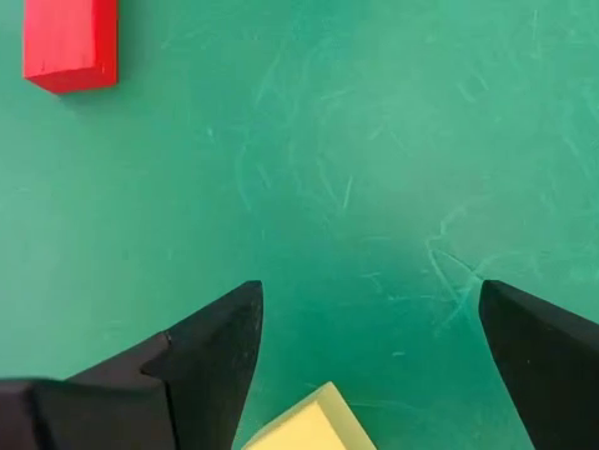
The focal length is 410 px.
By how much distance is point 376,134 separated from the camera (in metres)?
0.14

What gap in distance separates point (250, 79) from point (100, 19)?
0.202 ft

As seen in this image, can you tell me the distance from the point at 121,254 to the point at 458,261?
0.12m

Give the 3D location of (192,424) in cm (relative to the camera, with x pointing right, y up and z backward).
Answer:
(-1.7, -3.3, -6.7)

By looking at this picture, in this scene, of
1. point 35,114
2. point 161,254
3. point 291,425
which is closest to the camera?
point 291,425

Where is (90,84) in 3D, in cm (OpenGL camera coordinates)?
(-8.2, 5.5, -16.5)

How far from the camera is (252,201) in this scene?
0.15 meters

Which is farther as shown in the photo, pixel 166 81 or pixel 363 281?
pixel 166 81

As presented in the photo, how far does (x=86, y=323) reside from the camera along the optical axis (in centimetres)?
15.6

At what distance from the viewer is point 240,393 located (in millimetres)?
89

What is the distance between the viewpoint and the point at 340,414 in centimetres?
12.0

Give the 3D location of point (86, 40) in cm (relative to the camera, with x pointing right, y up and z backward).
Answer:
(-7.8, 6.8, -15.4)

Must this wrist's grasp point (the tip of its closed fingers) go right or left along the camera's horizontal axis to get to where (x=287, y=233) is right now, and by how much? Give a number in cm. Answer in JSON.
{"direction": "left", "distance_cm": 2.3}

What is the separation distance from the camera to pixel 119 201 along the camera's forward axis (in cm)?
16.0

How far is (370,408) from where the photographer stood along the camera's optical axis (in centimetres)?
13.0

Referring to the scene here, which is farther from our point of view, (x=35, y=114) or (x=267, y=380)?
(x=35, y=114)

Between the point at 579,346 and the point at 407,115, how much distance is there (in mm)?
95

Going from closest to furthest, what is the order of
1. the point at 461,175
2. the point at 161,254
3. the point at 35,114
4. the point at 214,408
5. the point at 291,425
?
the point at 214,408 → the point at 291,425 → the point at 461,175 → the point at 161,254 → the point at 35,114

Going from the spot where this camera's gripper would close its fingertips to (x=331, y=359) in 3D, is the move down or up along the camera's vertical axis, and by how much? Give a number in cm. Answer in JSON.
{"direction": "down", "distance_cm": 2.6}

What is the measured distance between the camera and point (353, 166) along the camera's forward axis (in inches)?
5.54

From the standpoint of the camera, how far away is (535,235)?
0.407ft

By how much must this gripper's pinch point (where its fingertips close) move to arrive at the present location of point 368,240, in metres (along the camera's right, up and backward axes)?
(0.004, 0.014, -0.028)

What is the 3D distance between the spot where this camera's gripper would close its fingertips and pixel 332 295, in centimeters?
3.0

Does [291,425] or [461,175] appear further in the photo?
[461,175]

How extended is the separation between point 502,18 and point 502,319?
0.11 meters

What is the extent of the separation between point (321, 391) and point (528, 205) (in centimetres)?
8.9

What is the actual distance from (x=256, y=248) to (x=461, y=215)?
0.07 meters
